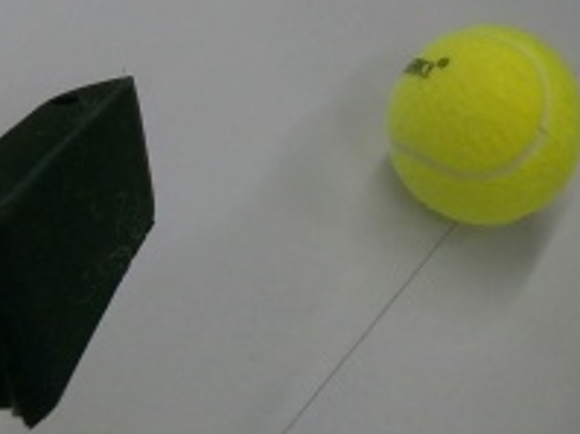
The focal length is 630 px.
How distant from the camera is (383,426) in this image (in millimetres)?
190

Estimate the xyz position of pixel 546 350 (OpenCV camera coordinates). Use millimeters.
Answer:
(86, 45, 206)

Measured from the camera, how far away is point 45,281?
0.077m

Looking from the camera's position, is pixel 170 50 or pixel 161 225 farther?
pixel 170 50

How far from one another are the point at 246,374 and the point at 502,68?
0.119 metres

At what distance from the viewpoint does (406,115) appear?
7.67 inches

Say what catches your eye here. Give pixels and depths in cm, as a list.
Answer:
- ball [488, 123]: 17.8 cm

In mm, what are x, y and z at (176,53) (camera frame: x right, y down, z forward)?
(-44, -65, 254)

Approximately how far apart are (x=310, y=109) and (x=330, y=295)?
3.06 inches

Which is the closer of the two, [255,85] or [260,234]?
[260,234]

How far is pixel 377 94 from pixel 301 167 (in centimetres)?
4.9

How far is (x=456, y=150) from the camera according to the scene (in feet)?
0.602

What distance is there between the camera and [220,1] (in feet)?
0.891

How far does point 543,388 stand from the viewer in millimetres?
199

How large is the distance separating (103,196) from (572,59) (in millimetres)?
256

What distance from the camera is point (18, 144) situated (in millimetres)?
81

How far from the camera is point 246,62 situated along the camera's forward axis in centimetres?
25.6

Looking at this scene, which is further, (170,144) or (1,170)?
(170,144)
